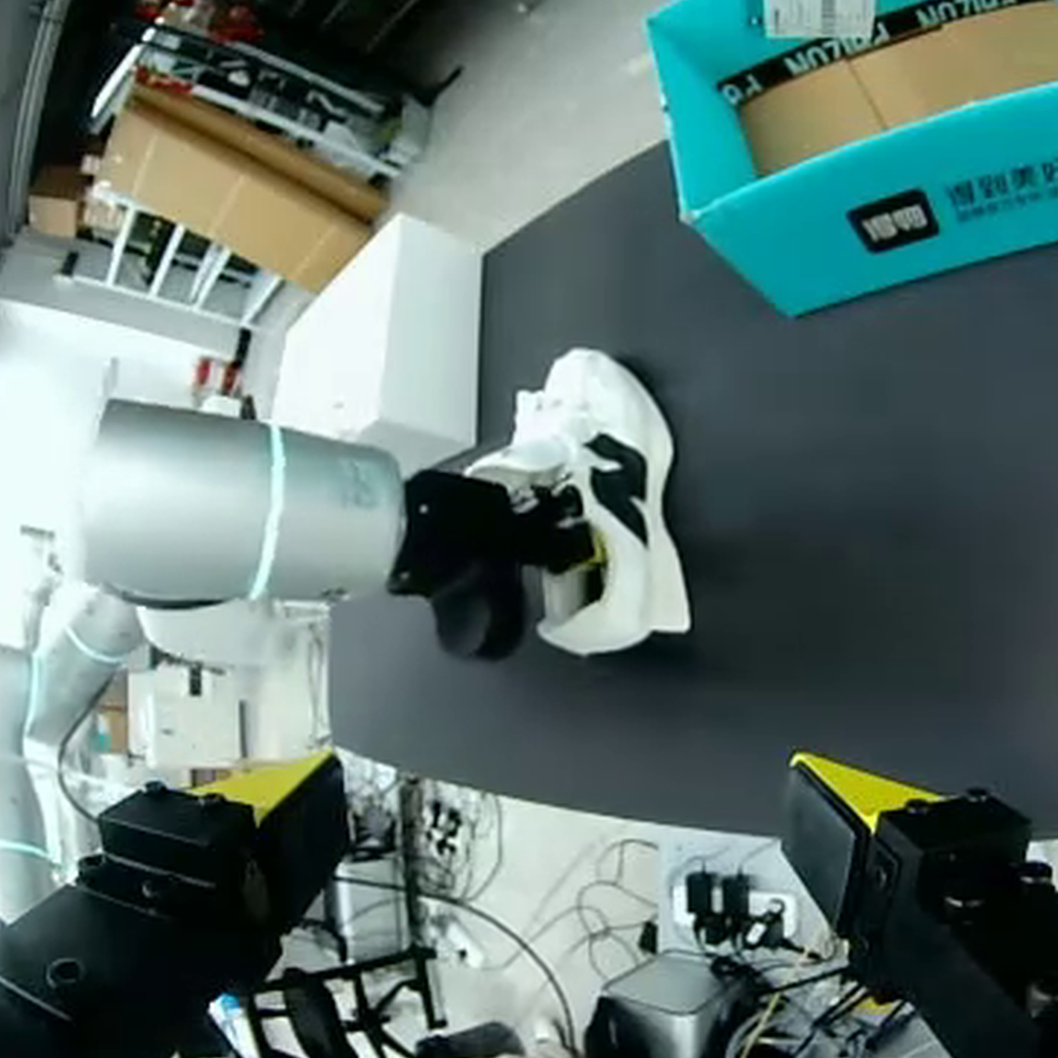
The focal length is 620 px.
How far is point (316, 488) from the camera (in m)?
0.298
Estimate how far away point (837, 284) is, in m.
0.410
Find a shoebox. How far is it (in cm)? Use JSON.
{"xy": [945, 85], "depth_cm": 35.5}
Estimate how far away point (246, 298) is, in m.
4.857
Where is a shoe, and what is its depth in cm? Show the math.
Pixel: (596, 441)
Edges: (543, 393), (651, 635)
Apparent span = sqrt((651 - 543)^2 + (635 - 393)^2) = 265 px
Actual span: about 22.5 cm
Distance = focal length * actual span / apparent span = 620 * 22.5 / 265 = 52.6 cm
